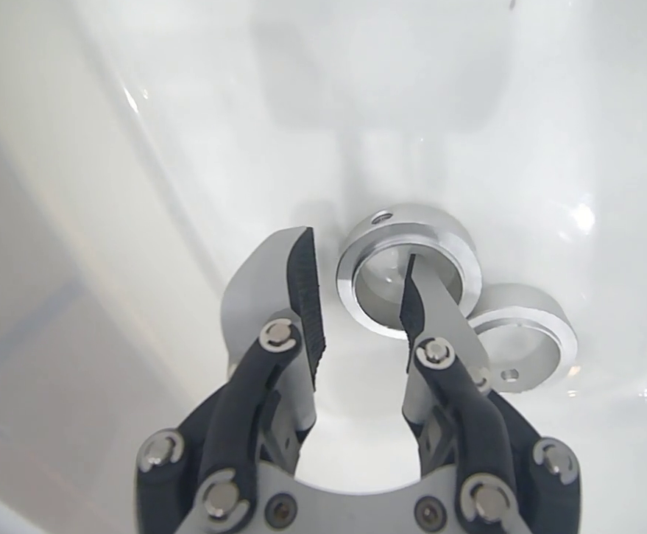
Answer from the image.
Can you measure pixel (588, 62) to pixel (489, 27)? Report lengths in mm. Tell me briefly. The actual distance between pixel (588, 62) and pixel (489, 27) is close to 29 millimetres.
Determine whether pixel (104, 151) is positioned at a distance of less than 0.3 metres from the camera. Yes
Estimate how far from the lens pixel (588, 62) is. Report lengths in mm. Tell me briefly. The distance between the lens and pixel (588, 62) is 85 millimetres.
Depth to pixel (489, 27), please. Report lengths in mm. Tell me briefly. The range from the camera to pixel (489, 27) is 86 millimetres.
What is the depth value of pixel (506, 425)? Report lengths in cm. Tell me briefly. From the viewpoint of this photo, pixel (506, 425) is 7.4 centimetres away.
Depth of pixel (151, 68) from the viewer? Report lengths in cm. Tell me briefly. From the lens, pixel (151, 68) is about 11.0 centimetres away.
